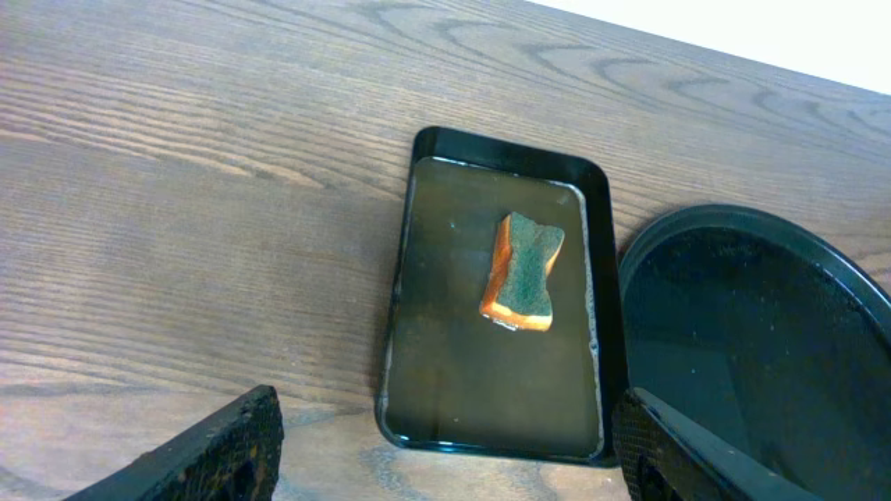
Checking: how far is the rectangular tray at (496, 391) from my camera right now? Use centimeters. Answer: Depth: 34.9 centimeters.
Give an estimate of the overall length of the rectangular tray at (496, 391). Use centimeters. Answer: It's about 26.8 centimeters long.
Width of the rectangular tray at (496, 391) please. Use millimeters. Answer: 188 millimeters wide.
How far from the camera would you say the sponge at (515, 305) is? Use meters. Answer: I'd say 0.355 meters.
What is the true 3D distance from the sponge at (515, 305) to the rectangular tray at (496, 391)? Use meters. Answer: About 0.068 meters, straight-line.
